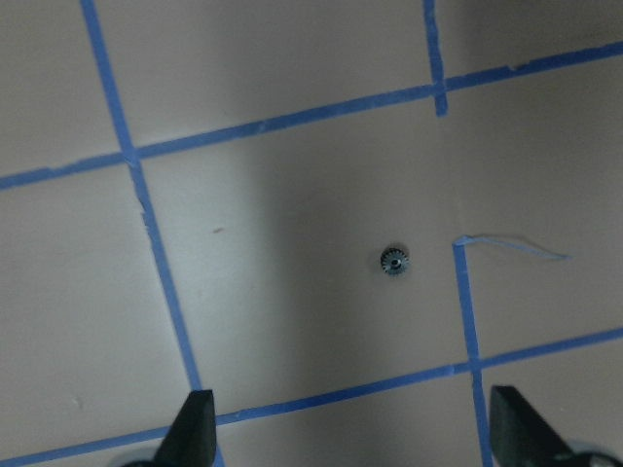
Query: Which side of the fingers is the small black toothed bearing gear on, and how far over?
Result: Right: 5.3cm
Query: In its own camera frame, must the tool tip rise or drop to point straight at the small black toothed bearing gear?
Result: Up
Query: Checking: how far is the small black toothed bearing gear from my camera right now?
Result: Roughly 37.3cm
